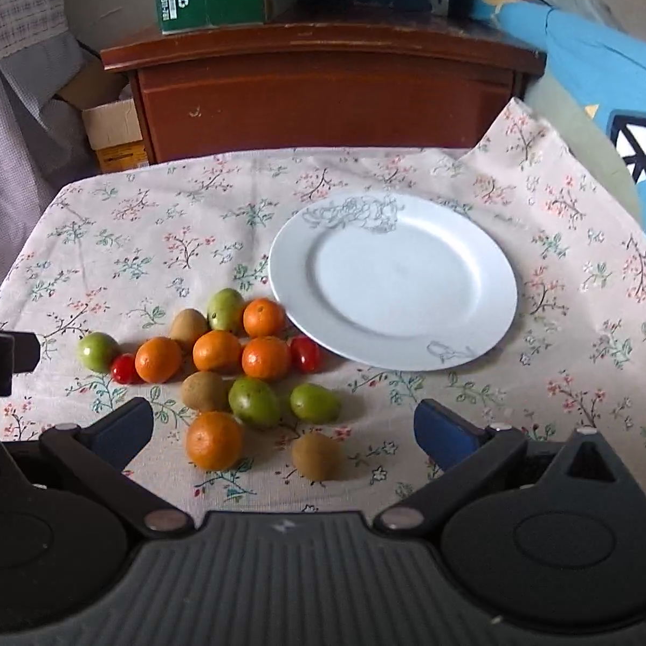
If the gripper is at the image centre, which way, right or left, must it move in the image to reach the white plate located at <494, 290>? right
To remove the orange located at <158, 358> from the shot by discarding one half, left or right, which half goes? left
